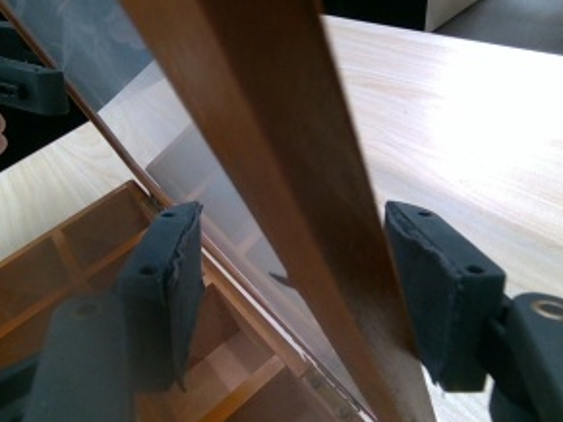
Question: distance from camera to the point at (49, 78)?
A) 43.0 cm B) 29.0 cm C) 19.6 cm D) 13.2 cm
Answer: C) 19.6 cm

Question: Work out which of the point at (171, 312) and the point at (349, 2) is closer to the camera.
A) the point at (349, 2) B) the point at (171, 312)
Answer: B) the point at (171, 312)

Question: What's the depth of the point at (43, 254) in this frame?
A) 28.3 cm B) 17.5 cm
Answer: A) 28.3 cm

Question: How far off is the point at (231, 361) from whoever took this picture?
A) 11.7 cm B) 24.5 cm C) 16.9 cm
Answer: B) 24.5 cm

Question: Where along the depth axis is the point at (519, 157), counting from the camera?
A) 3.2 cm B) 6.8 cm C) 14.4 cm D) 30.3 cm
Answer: D) 30.3 cm

